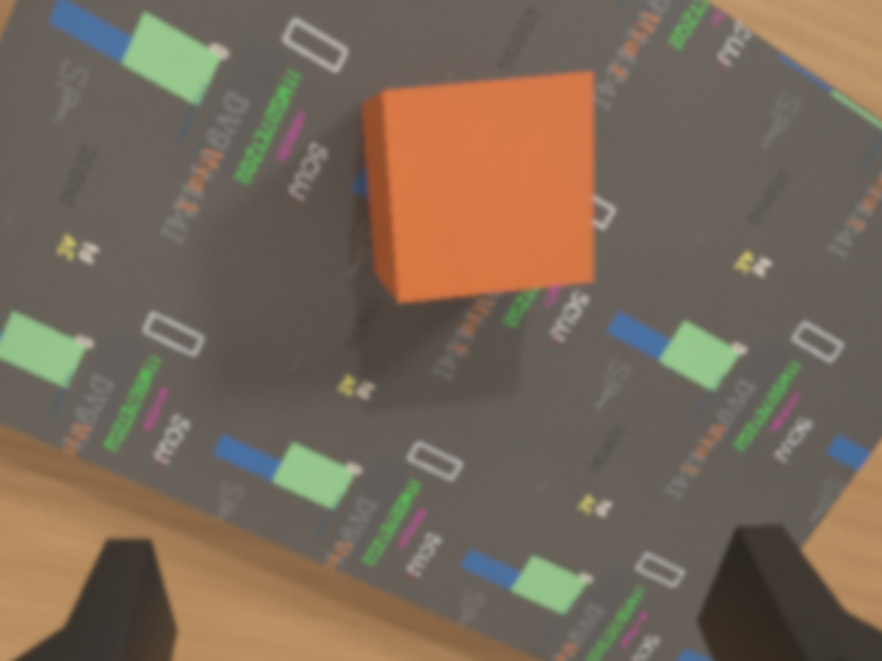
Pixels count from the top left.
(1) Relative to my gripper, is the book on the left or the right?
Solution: left
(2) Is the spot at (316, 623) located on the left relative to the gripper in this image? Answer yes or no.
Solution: yes
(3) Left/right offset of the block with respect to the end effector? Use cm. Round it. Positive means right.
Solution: 1
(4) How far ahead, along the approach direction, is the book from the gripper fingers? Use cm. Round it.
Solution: 7
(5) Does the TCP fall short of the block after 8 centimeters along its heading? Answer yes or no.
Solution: no
